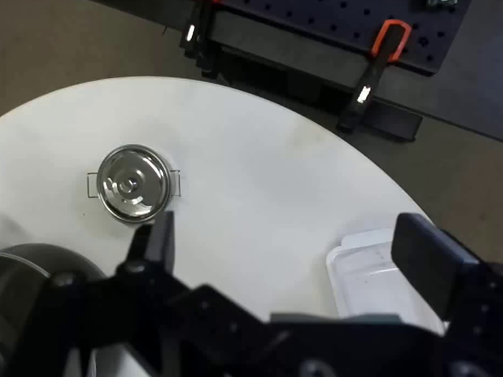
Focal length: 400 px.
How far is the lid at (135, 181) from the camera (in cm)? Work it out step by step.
Physical span ≈ 9.8 cm
Edges: (104, 206), (162, 160)
Span in the image = sqrt((162 - 104)^2 + (206 - 160)^2) = 74 px
Distance from the camera = focal length * physical span / span in the image = 400 * 9.8 / 74 = 53.0 cm
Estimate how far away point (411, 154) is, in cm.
117.1
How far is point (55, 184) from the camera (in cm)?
57.1
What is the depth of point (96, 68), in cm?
136.0
